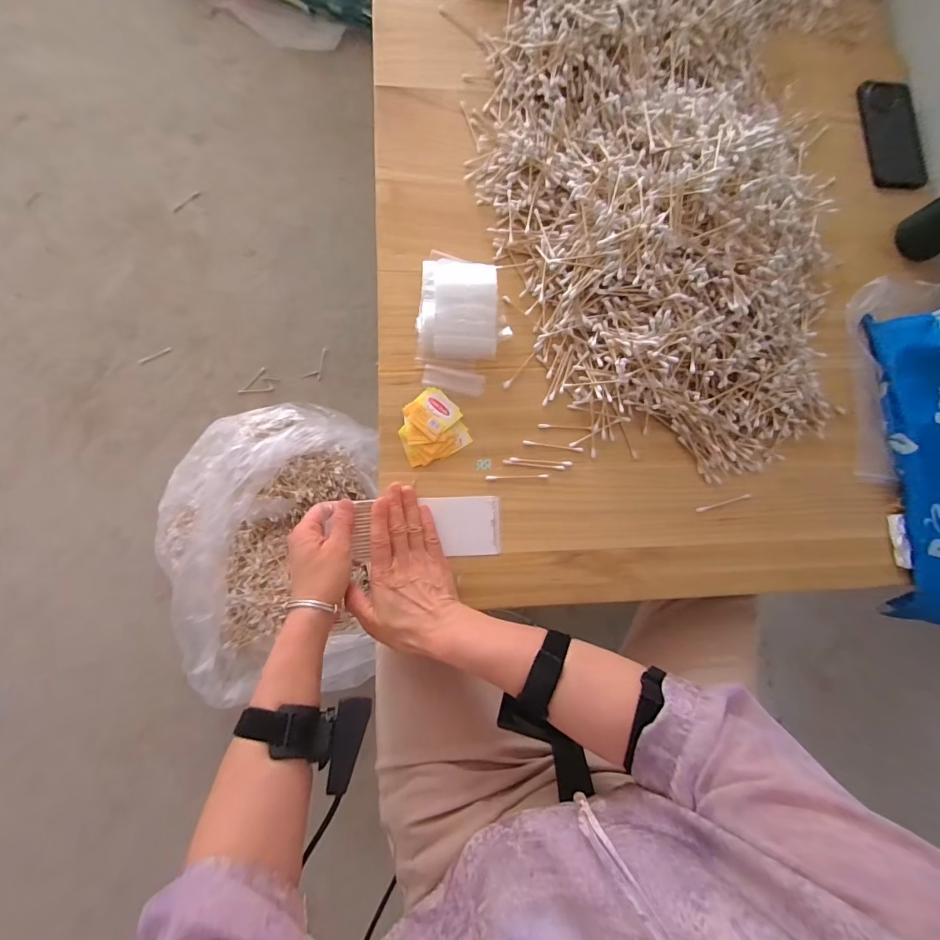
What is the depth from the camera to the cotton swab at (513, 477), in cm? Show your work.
Edge pixels: (484, 478), (549, 476)
Real size across the line of sight ~ 6.9 cm
Size in the image = sqrt((549 - 484)**2 + (478 - 476)**2) = 65 px
Focal length ~ 420 px
Distance = focal length * real size / size in the image = 420 * 6.9 / 65 = 44.6 cm
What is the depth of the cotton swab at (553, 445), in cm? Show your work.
Edge pixels: (522, 442), (583, 449)
Real size across the line of sight ~ 6.7 cm
Size in the image = sqrt((583 - 522)**2 + (449 - 442)**2) = 61 px
Distance = focal length * real size / size in the image = 420 * 6.7 / 61 = 46.1 cm
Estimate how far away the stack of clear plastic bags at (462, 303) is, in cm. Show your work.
Edge pixels: (457, 260), (457, 361)
Real size across the line of sight ~ 10.9 cm
Size in the image = 361 - 260 = 101 px
Distance = focal length * real size / size in the image = 420 * 10.9 / 101 = 45.3 cm
